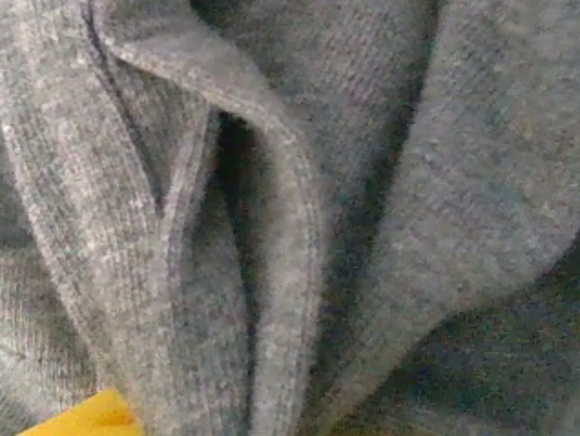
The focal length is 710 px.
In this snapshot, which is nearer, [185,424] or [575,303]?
[185,424]

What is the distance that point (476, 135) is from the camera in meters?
0.078

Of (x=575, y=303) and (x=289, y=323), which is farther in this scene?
(x=575, y=303)

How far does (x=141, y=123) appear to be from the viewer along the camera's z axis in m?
0.070

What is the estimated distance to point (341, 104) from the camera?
0.078 meters

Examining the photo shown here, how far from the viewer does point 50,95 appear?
70mm

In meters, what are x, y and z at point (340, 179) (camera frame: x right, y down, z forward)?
(0.005, -0.004, 0.077)

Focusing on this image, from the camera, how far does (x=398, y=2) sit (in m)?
0.081

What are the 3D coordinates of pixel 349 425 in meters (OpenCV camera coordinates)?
(0.006, 0.022, 0.079)

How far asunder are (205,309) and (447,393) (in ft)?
0.106

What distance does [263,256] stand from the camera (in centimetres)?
7.0

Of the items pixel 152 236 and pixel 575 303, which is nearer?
pixel 152 236

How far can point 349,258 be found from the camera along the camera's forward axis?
7.7cm

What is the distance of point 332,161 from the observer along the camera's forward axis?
0.077m

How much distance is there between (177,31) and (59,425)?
0.045m

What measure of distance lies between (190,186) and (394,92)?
0.089 feet

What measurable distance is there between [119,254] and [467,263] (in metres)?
0.035

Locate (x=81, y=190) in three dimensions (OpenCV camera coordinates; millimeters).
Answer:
(-21, -3, 69)

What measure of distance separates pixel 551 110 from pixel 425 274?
0.073 feet

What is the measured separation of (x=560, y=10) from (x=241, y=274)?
0.044m

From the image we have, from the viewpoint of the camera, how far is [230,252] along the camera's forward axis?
6.9 cm
